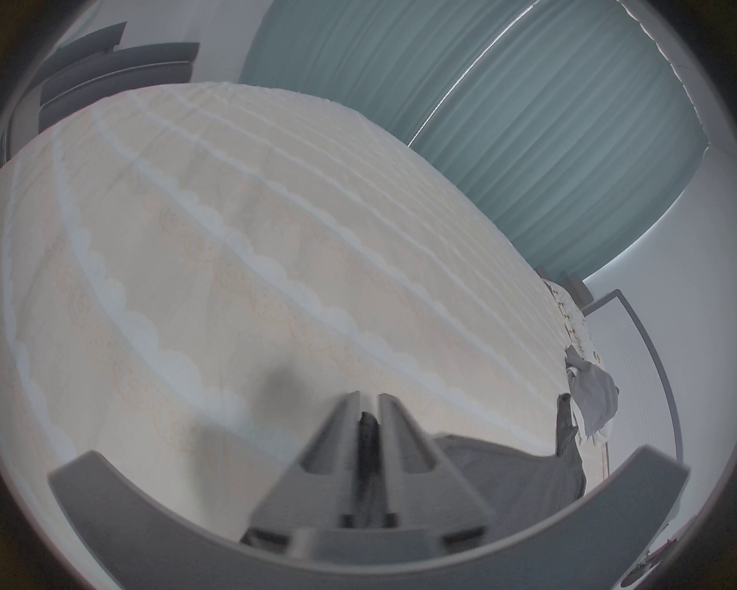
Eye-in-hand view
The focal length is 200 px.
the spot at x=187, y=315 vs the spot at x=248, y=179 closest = spot at x=187, y=315
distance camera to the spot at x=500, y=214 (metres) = 1.174
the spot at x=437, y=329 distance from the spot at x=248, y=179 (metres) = 0.226
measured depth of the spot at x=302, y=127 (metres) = 0.300
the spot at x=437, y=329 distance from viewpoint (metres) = 0.178
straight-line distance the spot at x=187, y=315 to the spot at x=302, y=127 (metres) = 0.397
